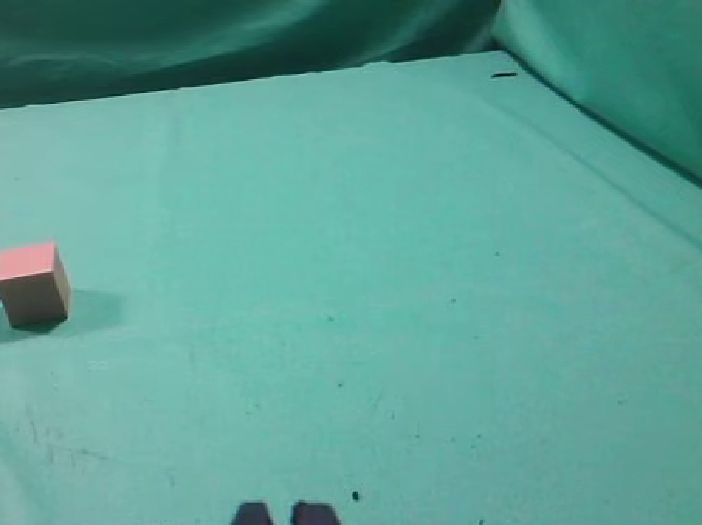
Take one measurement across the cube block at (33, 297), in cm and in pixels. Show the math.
Real span ≈ 3.8 cm
Edge pixels: (24, 247), (39, 325)
Span in the image = sqrt((39 - 24)^2 + (325 - 247)^2) = 79 px
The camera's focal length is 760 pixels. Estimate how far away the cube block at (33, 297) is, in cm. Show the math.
Depth = focal length * real span / span in the image = 760 * 3.8 / 79 = 36.6 cm
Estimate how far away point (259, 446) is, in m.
0.304
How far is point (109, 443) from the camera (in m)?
0.313
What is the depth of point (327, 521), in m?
0.112
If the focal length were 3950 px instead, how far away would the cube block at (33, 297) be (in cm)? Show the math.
Depth = focal length * real span / span in the image = 3950 * 3.8 / 79 = 190.0 cm
